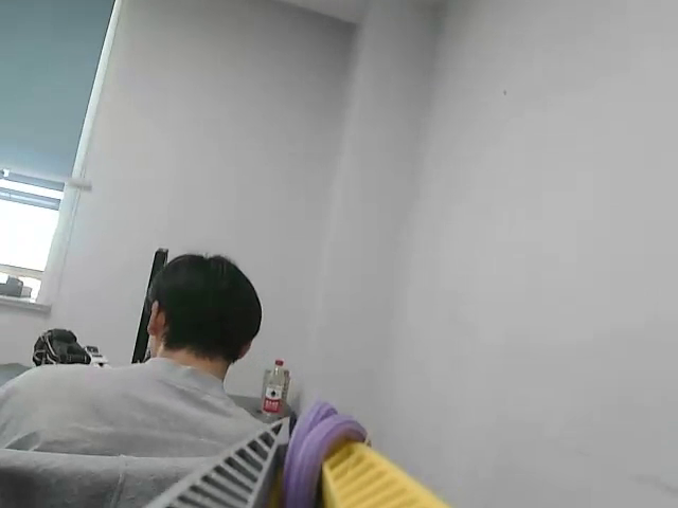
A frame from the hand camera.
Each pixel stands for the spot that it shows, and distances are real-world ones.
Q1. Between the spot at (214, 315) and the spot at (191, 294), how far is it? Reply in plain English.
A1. Estimated: 46 mm.

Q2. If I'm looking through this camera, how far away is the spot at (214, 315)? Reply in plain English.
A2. The camera is 703 mm from the spot at (214, 315).

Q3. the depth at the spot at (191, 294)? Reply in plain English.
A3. 701 mm or so.

